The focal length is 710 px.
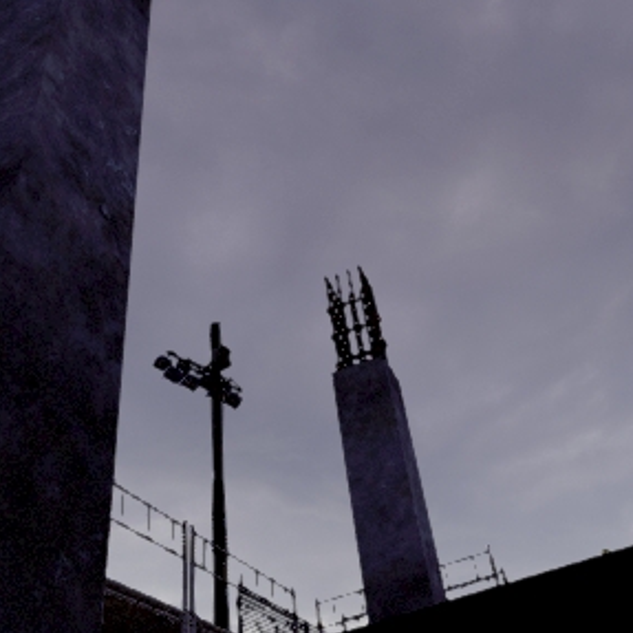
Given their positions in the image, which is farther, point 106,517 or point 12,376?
point 106,517

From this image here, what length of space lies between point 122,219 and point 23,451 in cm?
127

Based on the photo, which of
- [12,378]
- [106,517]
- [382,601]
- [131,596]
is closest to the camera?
[12,378]

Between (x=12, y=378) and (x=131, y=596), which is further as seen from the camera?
(x=131, y=596)

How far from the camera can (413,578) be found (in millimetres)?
6191

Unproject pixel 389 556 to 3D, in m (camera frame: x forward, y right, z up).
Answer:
(6.40, 0.71, -2.18)

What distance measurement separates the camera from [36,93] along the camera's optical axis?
2772 mm

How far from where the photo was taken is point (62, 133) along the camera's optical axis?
2838 millimetres

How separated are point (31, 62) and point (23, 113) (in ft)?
1.16

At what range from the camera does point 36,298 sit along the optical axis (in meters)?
2.32

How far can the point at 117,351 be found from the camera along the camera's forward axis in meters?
2.66

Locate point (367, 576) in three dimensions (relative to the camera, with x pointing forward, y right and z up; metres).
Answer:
(6.39, 0.51, -2.35)

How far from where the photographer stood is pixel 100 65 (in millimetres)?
3373

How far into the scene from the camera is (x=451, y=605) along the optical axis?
48.9 inches

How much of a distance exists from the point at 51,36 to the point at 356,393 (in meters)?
5.17

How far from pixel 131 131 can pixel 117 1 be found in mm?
903

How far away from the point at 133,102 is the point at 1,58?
64 cm

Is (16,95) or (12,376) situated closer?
(12,376)

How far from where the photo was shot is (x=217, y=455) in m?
20.3

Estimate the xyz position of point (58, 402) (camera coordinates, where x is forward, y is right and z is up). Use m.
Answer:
(2.25, -0.75, -0.26)

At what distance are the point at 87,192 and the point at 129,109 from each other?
2.73ft

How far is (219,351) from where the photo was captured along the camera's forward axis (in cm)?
2230

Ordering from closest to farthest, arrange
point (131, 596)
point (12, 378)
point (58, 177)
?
point (12, 378)
point (58, 177)
point (131, 596)
